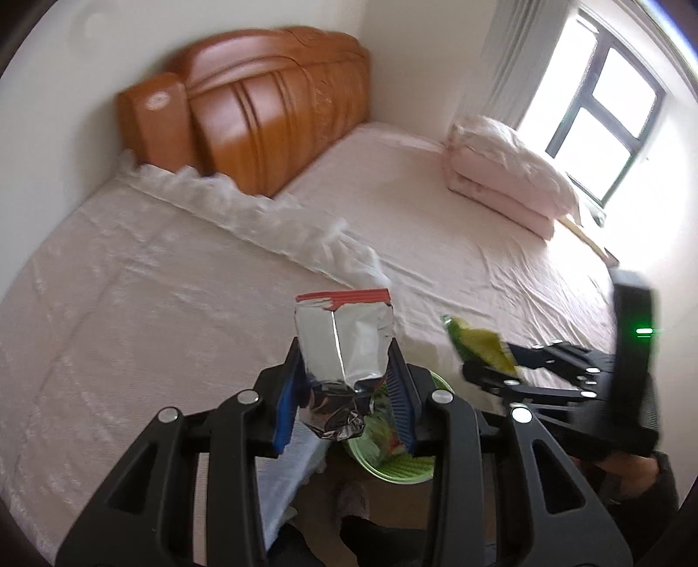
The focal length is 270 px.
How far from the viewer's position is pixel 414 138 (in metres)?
1.452

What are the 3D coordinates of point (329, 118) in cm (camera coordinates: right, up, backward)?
(-6.4, 71.9, -100.9)

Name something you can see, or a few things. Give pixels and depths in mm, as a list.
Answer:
- green plastic waste basket (392,467): 580 mm
- crumpled silver foil snack bag (343,353): 93 mm

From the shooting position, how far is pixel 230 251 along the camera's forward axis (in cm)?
32.6

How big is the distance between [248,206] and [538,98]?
230.8 centimetres

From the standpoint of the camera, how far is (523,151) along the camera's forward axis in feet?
3.003

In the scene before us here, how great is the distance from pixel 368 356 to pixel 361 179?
1.055m

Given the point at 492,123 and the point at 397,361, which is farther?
the point at 492,123

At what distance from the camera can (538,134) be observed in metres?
1.544

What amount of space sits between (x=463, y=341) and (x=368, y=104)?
5.570ft

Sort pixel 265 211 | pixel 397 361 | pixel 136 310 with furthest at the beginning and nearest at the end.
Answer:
pixel 265 211 > pixel 136 310 > pixel 397 361

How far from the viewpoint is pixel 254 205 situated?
373 mm

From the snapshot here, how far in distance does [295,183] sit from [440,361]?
77.9 centimetres

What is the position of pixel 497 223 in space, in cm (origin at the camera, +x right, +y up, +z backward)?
(70.3, 27.8, -107.0)

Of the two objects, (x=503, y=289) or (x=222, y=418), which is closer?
(x=222, y=418)

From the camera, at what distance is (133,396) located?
0.640 ft

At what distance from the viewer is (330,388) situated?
9.2 cm

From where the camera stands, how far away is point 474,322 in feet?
2.353
